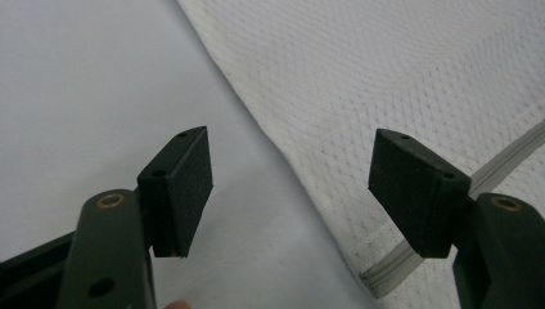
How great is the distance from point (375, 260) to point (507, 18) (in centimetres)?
22.0

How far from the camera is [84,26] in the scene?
16.0 cm

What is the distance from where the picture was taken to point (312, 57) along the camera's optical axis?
0.17m

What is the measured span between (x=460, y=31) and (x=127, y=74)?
0.23 meters

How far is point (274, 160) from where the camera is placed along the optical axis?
14.9 cm

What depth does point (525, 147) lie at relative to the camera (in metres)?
0.17

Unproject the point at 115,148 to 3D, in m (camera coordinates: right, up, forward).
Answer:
(-0.078, 0.003, 0.138)

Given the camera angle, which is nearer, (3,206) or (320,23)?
(3,206)

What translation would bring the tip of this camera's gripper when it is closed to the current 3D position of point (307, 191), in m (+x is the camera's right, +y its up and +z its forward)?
(0.013, -0.023, 0.037)

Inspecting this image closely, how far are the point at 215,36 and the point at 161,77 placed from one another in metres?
0.04

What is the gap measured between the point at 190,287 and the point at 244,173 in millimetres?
58

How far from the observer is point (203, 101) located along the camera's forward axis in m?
0.15

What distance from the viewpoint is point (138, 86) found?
151 millimetres

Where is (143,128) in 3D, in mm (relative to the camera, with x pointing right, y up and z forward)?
(-66, 14, 143)

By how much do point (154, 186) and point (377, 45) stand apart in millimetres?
171

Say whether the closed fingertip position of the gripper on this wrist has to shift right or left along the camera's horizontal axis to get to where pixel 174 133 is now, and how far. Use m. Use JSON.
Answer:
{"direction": "left", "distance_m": 0.055}

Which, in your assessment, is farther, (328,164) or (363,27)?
(363,27)

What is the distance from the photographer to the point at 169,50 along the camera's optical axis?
0.532 feet

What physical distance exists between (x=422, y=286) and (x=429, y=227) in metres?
0.08

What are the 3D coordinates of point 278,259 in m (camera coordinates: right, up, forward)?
(0.003, -0.049, 0.131)

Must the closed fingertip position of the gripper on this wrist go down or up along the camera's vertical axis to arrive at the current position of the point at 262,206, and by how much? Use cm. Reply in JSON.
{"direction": "down", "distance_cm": 3.0}

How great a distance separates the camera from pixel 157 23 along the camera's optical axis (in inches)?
6.62

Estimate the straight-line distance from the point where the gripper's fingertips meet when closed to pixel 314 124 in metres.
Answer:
0.06

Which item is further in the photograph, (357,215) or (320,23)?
(320,23)

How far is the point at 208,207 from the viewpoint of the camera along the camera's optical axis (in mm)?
135
